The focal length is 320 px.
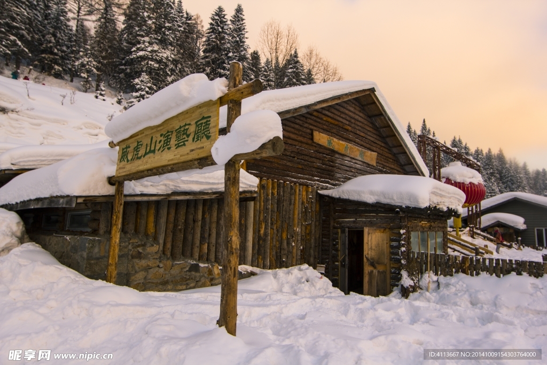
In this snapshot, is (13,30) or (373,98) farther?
(13,30)

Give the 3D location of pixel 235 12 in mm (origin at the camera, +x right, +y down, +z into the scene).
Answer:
(-4185, -18936, 35375)

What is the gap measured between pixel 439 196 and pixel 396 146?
4998 millimetres

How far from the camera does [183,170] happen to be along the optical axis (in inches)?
174

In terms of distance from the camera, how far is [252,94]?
12.3ft

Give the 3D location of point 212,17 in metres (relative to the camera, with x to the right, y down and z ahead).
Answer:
(-5.87, -15.98, 30.83)

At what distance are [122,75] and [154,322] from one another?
124 feet

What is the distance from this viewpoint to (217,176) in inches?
262

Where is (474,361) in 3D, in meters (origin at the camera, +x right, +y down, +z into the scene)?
(2.51, 2.23, 3.97)

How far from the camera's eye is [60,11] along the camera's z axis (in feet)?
123

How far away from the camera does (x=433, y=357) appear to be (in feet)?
13.1

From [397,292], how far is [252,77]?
97.0 feet

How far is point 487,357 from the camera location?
4.07m

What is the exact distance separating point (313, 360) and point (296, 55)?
1234 inches

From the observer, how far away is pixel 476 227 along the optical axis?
84.5 ft

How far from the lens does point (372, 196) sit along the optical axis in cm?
1003

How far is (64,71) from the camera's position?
123 feet

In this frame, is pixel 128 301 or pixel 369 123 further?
pixel 369 123

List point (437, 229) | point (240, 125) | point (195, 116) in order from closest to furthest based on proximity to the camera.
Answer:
point (240, 125) → point (195, 116) → point (437, 229)

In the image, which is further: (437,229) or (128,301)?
(437,229)

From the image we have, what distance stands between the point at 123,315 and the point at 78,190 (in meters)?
2.28

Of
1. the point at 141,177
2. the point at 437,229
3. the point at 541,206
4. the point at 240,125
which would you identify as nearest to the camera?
the point at 240,125

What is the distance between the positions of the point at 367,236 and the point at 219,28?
2773cm
